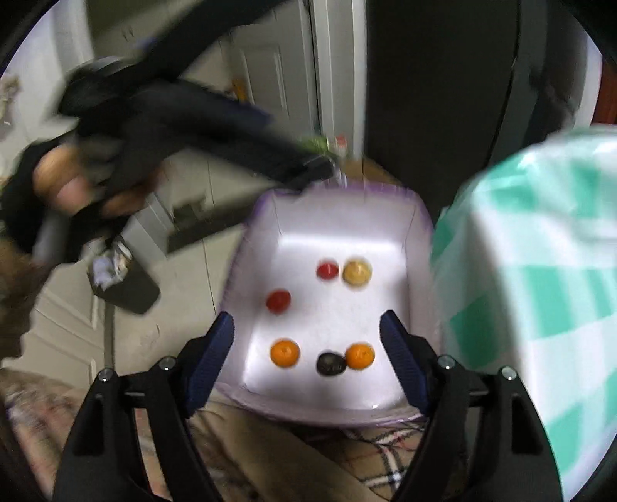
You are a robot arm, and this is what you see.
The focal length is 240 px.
[INFO] which nearer the yellow striped melon near <357, 272> or the dark fruit near <331, 363>: the dark fruit
[INFO] the surface at <273, 260> distance from viewpoint: 44.9 centimeters
[INFO] viewer distance to the surface at <379, 169>: 97.3 centimeters
[INFO] the surface at <297, 323> vs the surface at <309, 394> farther: the surface at <297, 323>
[INFO] the surface at <152, 248> camera range: 104.4 centimeters
[INFO] closer to viewer the surface at <323, 358> vs the surface at <351, 130>: the surface at <323, 358>
[INFO] Euclidean distance the dark fruit near <331, 363> to the yellow striped melon near <357, 272>: 16.4 centimeters
